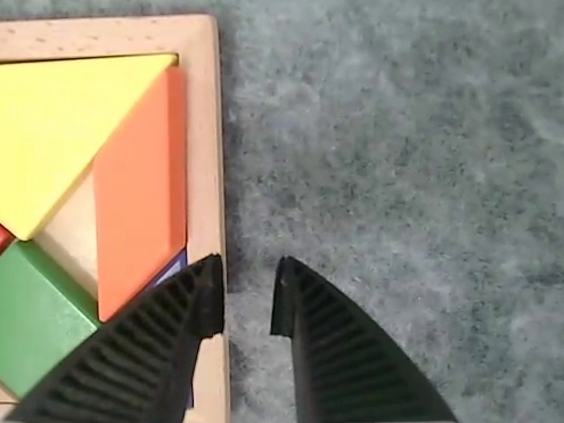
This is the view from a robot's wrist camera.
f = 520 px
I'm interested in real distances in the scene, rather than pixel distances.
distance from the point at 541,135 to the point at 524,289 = 4.5cm.
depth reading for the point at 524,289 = 15.8cm.
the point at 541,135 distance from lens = 15.0cm.
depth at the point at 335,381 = 9.1cm.
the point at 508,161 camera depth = 15.2cm.
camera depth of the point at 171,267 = 14.7cm.
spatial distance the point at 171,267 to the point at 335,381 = 7.0cm.
